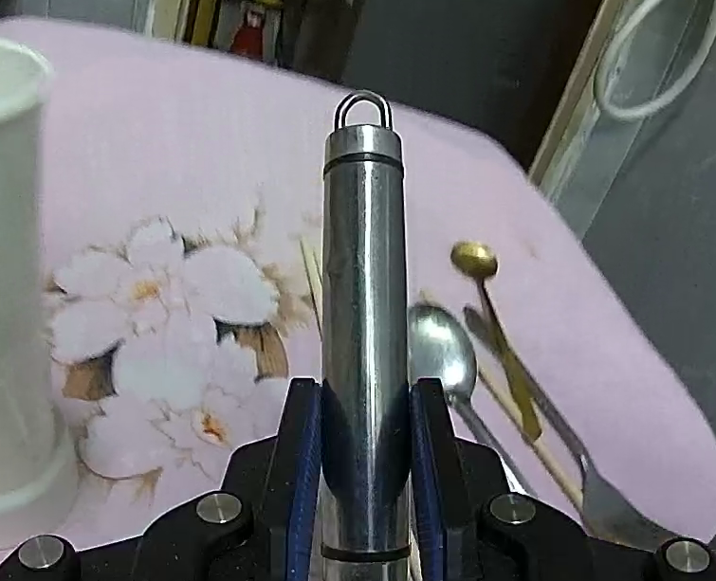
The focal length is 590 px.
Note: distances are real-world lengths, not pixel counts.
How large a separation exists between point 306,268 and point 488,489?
207mm

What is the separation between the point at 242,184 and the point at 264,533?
0.866 feet

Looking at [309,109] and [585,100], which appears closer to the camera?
[309,109]

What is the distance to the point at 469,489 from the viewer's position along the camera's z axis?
0.09 metres

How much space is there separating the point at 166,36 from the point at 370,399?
0.81 m

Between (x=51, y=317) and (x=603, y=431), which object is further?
(x=603, y=431)

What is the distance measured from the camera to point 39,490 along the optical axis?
0.458ft

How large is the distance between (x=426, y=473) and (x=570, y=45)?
41.57 inches

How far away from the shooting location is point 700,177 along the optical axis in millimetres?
811

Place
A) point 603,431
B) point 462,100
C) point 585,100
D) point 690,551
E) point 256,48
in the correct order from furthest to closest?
1. point 256,48
2. point 462,100
3. point 585,100
4. point 603,431
5. point 690,551

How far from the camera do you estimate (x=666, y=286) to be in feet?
2.86

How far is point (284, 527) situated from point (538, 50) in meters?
1.38

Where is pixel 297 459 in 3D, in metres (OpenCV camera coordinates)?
(-0.010, 0.029, 0.097)

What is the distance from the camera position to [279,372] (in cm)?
23.1

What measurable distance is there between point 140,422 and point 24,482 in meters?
0.06

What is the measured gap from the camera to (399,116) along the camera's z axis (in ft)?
1.56

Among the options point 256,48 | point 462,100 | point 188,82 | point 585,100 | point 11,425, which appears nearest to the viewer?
point 11,425

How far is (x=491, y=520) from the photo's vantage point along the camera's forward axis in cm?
8.0

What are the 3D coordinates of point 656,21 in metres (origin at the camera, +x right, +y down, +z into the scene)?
(0.515, -0.452, 0.824)

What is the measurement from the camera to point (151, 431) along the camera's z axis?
18.7cm

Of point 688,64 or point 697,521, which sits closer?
point 697,521

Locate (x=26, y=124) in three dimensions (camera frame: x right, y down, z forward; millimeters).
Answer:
(-60, -29, 90)

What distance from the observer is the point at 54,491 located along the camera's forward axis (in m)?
0.14
